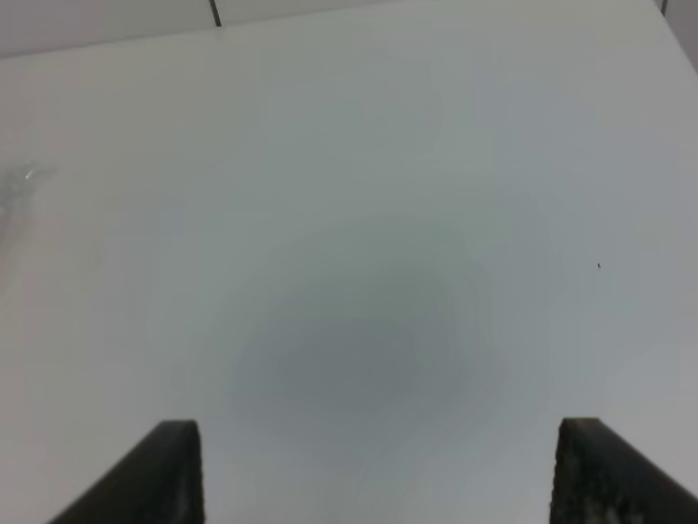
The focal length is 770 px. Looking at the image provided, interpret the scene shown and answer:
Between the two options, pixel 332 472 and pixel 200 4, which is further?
pixel 200 4

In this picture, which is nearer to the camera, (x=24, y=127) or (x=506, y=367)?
(x=506, y=367)

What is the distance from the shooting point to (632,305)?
1.441 feet

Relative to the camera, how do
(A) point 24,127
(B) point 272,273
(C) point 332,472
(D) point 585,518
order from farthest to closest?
1. (A) point 24,127
2. (B) point 272,273
3. (C) point 332,472
4. (D) point 585,518

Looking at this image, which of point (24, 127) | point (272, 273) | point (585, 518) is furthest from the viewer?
point (24, 127)

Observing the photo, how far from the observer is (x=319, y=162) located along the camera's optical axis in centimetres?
55.5

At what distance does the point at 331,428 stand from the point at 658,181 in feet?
0.880

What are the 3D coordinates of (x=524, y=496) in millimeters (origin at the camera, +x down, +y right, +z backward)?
(113, 84, -372)

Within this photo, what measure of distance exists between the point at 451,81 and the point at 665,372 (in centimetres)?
28.8

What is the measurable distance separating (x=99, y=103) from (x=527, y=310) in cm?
39.1

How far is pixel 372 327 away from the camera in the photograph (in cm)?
45.0

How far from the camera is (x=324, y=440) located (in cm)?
40.5

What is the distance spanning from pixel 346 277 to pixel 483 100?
19.3 cm

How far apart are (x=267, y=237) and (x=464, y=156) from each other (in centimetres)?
15.0

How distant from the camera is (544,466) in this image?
14.96 inches

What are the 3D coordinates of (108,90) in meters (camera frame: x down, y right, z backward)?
(-0.141, -0.198, -0.642)

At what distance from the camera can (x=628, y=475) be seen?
96 millimetres

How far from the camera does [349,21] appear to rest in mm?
672

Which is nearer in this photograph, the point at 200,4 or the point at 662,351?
the point at 662,351

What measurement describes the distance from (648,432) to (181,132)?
0.393 meters

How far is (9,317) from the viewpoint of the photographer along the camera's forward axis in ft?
1.607

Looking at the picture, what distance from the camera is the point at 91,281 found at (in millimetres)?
502

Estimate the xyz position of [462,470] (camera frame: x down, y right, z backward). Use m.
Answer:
(0.104, 0.057, -0.384)
